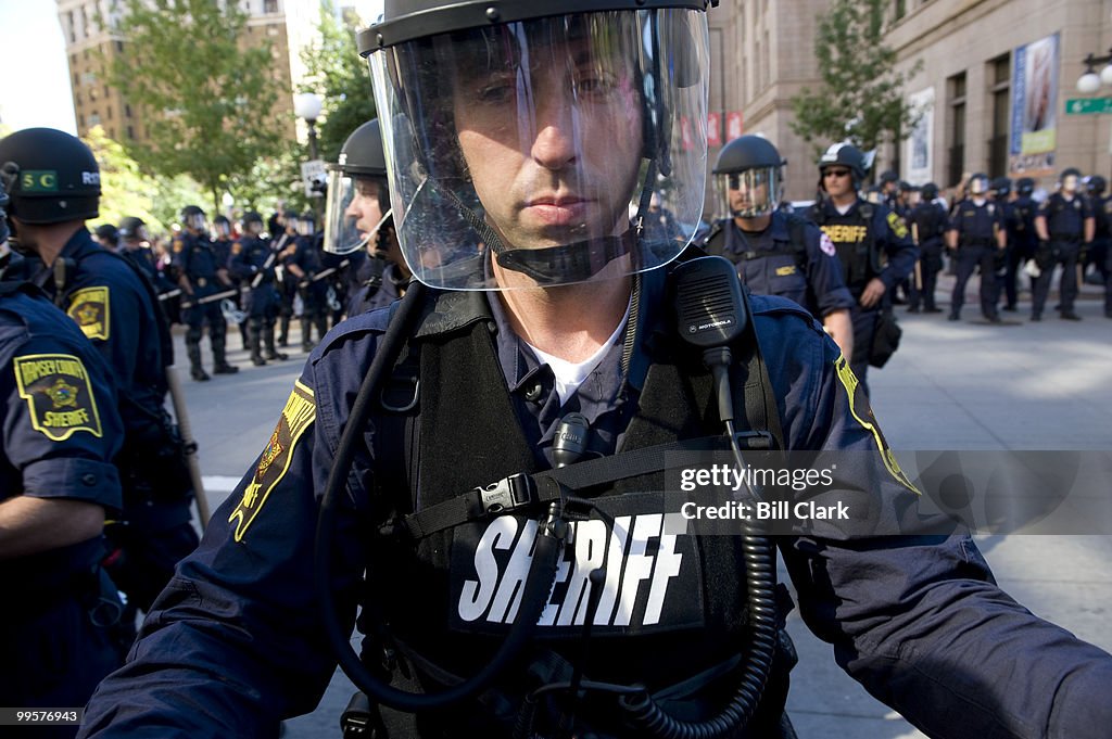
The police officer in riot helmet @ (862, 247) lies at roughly 407 cm from the camera.
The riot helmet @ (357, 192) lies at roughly 311 cm from the camera.
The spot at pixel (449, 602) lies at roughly 165 cm from the camera.
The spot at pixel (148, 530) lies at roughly 259 cm from the camera.
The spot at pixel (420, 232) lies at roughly 180 cm from the camera.
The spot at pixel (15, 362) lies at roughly 202 cm from the camera.
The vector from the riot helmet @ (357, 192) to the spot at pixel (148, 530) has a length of 102 cm.
